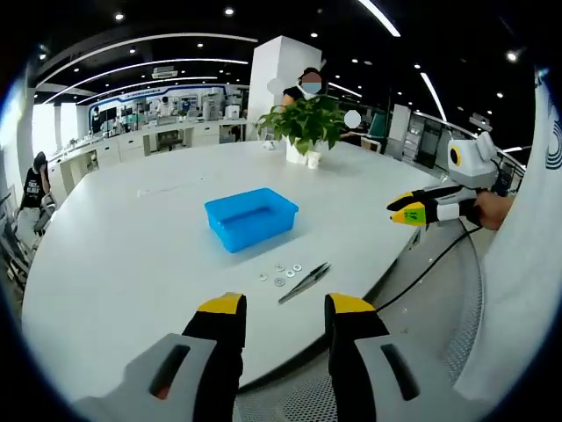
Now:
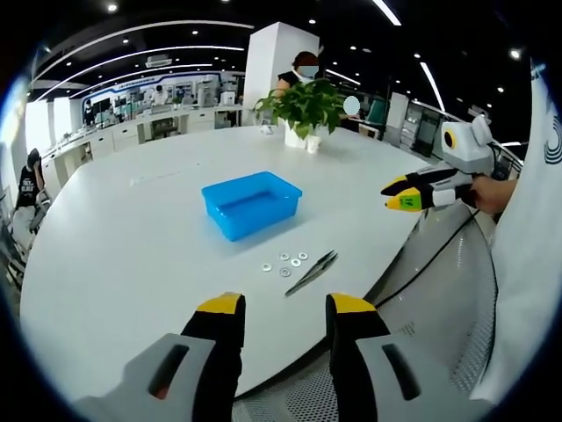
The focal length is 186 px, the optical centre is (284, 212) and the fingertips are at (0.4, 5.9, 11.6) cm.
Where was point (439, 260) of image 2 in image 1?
[431, 272]
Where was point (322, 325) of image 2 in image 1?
[320, 326]
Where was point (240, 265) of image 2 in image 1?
[237, 275]
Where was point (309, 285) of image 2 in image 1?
[301, 294]
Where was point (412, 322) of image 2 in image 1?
[406, 328]
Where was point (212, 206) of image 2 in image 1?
[214, 220]
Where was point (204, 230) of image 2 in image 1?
[205, 243]
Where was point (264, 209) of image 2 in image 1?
[263, 223]
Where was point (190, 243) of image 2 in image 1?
[193, 253]
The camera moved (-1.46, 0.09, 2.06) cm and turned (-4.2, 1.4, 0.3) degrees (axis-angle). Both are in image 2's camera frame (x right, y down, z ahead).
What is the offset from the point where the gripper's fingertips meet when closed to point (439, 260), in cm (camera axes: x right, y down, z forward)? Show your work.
In image 1: (431, 272)
Lens distortion: too large to triangulate
Estimated depth ≈ 20.6 cm
Right of the camera ≈ 24.2 cm
Down from the camera ≈ 7.5 cm
From the fingertips = (right, down, depth) - fingertips = (24.2, 7.5, 20.6) - (0.4, 5.9, 11.6) = (23.8, 1.6, 9.0) cm
Between the fingers? no
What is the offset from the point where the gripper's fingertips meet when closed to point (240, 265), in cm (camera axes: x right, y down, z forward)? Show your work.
In image 1: (237, 275)
Lens distortion: small
Corrected for the turn = (237, 275) rotated by (4.2, -1.4, -0.3) degrees = (234, 261)
Parallax in x = 234 - 240 = -6 px, too small to triangulate
Estimated depth ≈ 26.5 cm
Right of the camera ≈ -6.6 cm
Down from the camera ≈ 7.8 cm
From the fingertips = (right, down, depth) - fingertips = (-6.6, 7.8, 26.5) - (0.4, 5.9, 11.6) = (-7.0, 1.9, 14.9) cm
Between the fingers? no
